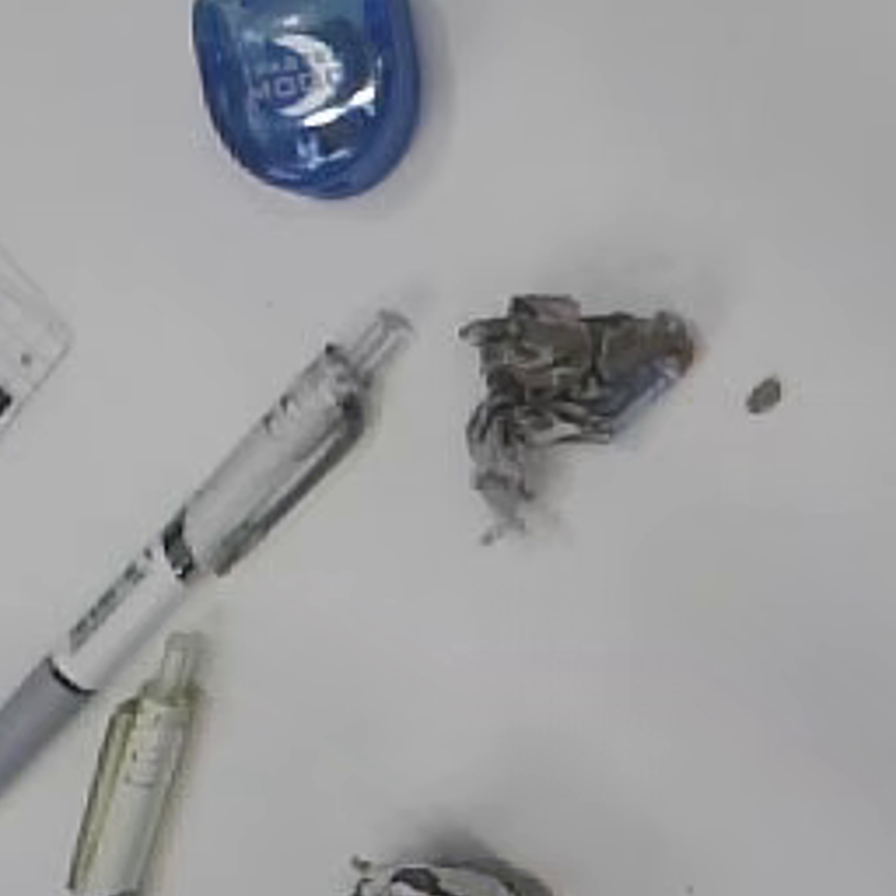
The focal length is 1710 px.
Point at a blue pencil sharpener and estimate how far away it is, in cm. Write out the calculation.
Location: (309, 68)
Opposite edges: (206, 92), (413, 59)
Apparent span = √((413 - 206)² + (92 - 59)²) = 210 px
Actual span ≈ 3.7 cm
Distance from the camera = focal length × actual span / apparent span = 1710 × 3.7 / 210 = 30.1 cm
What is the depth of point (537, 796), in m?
0.326
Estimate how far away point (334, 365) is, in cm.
31.5
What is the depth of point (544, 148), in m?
0.306
